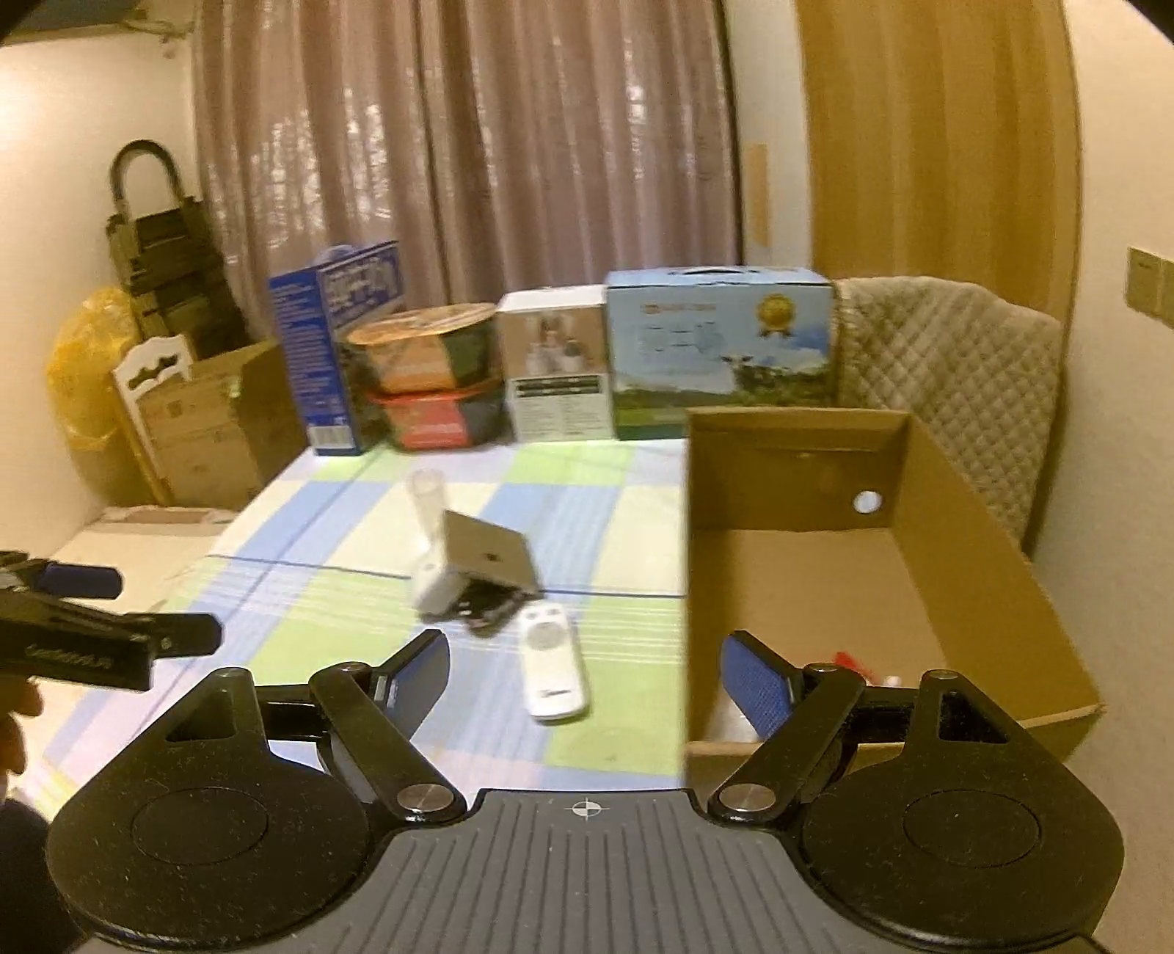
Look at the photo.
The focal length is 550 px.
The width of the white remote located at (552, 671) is 4.3 cm.
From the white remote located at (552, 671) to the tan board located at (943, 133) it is 86.9 cm.
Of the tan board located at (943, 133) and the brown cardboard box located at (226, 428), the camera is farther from the brown cardboard box.
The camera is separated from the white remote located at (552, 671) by 39.0 cm.
